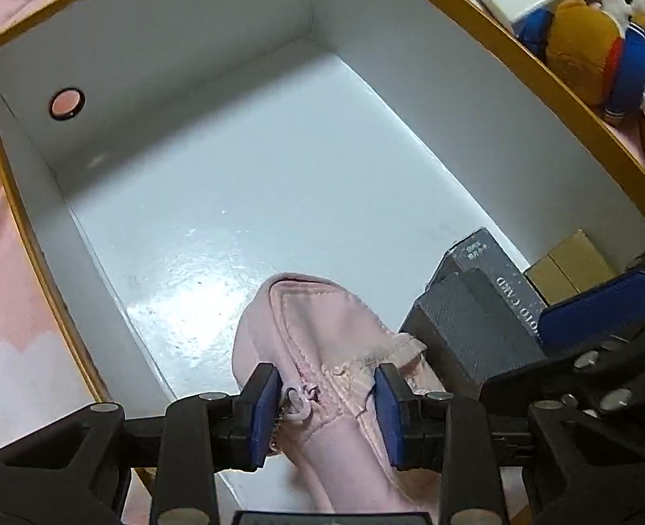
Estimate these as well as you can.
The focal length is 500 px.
Estimate depth: the dark grey box at (470,332).
=> It's roughly 18.6 centimeters from the lens.
For my depth test, please say which of point (141,244) and point (35,45) is the farther object.
=> Point (141,244) is farther.
How far from the camera would you say point (537,113) is?
=> 20.8 centimeters, roughly.
Point to the pink pouch, then give the depth in cm.
=> (330,339), 16.6 centimeters
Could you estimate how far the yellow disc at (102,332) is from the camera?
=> I can't answer that: there isn't a yellow disc in the photo.
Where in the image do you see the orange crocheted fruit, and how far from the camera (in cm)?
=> I don't see an orange crocheted fruit.
